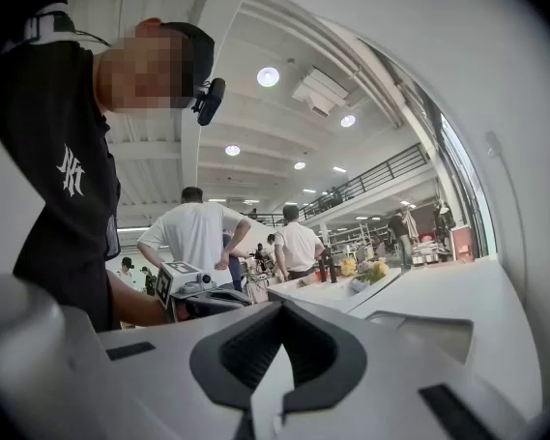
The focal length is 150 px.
Operator: Roughly how far is the spot at pixel (202, 286) from the spot at pixel (406, 229) in the actual scene in millimetres? Reply in plain English.
Robot: Close to 4316 mm.
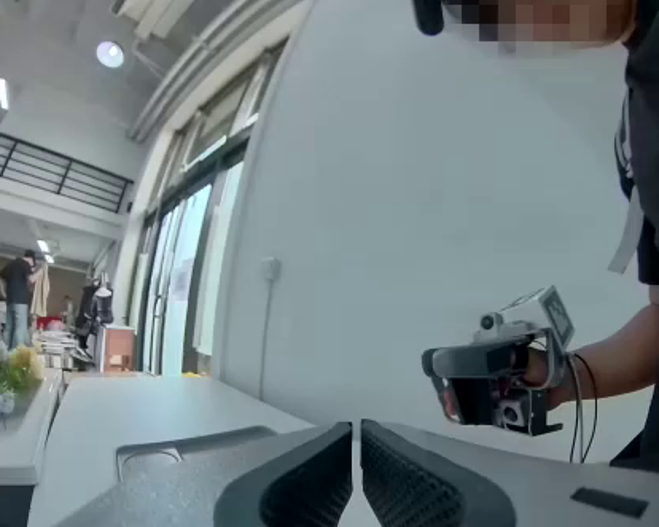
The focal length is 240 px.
Operator: Roughly how far is the spot at pixel (185, 231) from the spot at pixel (548, 354) in the actual scene in millimetres? Reply in plain English.
Robot: Close to 2768 mm.
